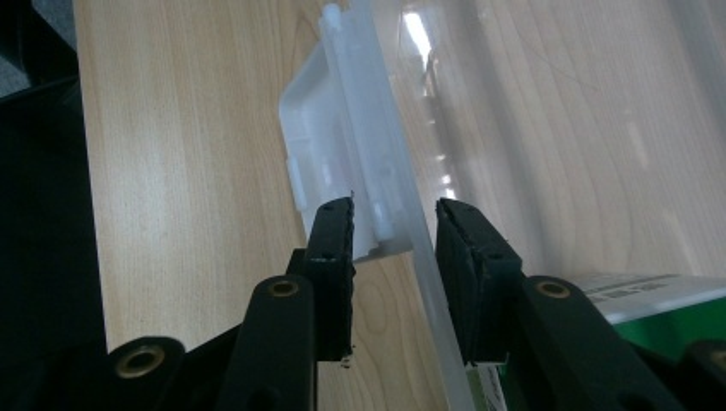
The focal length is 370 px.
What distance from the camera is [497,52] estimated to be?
19.5 centimetres

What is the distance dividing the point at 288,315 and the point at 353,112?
53 millimetres

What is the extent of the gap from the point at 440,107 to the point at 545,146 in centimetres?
5.6

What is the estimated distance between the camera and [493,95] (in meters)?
0.191

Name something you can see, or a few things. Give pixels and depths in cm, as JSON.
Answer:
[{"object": "latch", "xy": [331, 158], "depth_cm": 12.1}]

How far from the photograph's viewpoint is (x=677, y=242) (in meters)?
0.176

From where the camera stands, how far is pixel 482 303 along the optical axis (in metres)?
0.071

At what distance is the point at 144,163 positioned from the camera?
193 mm

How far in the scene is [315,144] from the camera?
0.445 feet

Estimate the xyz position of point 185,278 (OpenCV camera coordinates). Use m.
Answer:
(-0.087, 0.036, 0.183)

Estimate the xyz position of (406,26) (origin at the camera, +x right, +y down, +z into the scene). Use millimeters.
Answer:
(24, -96, 200)

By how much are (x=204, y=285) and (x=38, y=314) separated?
95 mm

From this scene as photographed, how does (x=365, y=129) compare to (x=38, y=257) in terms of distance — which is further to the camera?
(x=38, y=257)

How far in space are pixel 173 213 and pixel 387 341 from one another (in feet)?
0.407

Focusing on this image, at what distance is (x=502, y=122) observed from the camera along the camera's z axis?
0.620ft

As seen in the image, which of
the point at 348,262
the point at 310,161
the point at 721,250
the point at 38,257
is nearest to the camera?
the point at 348,262

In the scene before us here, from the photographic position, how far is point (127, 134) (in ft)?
0.645

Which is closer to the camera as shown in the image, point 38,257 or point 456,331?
point 456,331
